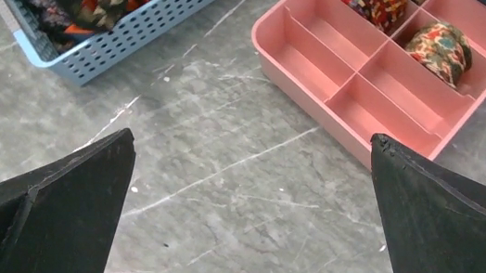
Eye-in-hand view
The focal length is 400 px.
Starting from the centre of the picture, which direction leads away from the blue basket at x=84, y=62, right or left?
right
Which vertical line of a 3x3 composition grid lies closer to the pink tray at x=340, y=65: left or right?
right
